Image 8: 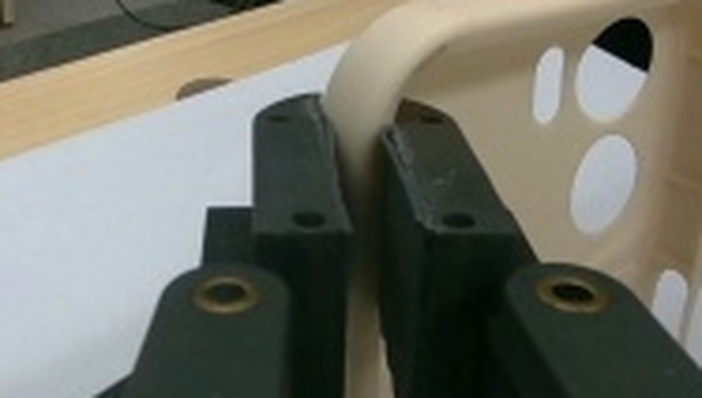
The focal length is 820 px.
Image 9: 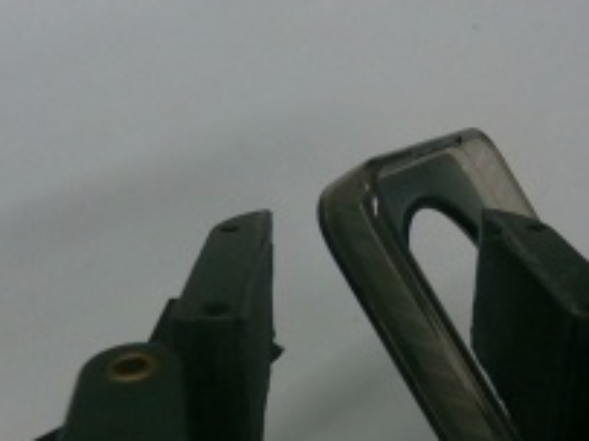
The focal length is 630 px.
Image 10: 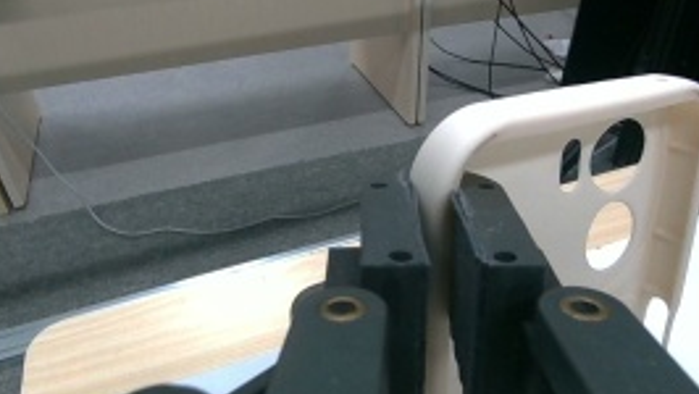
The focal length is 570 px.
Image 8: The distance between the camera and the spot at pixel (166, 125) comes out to 44.7 cm.
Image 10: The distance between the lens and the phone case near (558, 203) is 12.7 cm.
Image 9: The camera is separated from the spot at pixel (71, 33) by 25.4 cm.
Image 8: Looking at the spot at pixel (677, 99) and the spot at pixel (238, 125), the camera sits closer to the spot at pixel (677, 99).
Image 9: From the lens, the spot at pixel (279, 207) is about 24.3 cm away.
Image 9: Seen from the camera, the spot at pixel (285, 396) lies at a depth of 21.3 cm.
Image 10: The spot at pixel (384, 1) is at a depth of 160.4 cm.
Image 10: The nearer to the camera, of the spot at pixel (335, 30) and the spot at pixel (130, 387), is the spot at pixel (130, 387).
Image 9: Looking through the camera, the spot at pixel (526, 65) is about 30.6 cm away.
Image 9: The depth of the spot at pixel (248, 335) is 7.7 cm.
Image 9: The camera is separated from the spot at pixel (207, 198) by 23.7 cm.
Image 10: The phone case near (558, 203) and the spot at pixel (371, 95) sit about 200.0 cm from each other.
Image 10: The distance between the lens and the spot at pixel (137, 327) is 41.3 cm.
